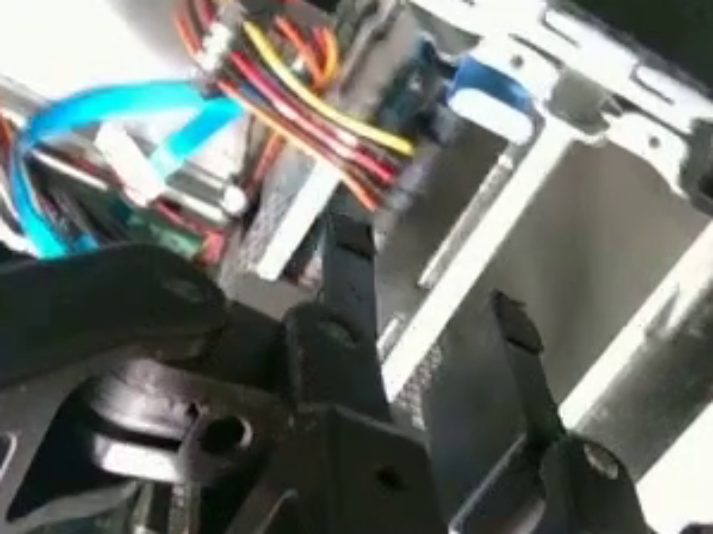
1. Need depth of point (270, 408) from the camera. [centimetres]
Around 10.8 centimeters
2. Which object lies further away from the lens, point (482, 46) or point (683, 482)?
Point (683, 482)
3. By how much does the camera's distance to point (282, 256) exceed its distance to point (249, 437) (centimetres)?
Around 12.3 centimeters
4. What is the distance between point (249, 437) and point (683, 482), measured point to point (centimetres)?
Around 41.1 centimeters
5. Please compute the straight-line distance between point (470, 46) and point (282, 256). [centimetres]
Around 6.7 centimeters
6. How far off is point (470, 46) from whoever took this picture (centimetres)?
Around 19.8 centimeters
7. What distance separates point (451, 110) from the camera (centimetres)?
Around 20.6 centimeters
8. Tell me how far it is between point (270, 408) and point (451, 110). [centimetres]
Around 11.4 centimeters
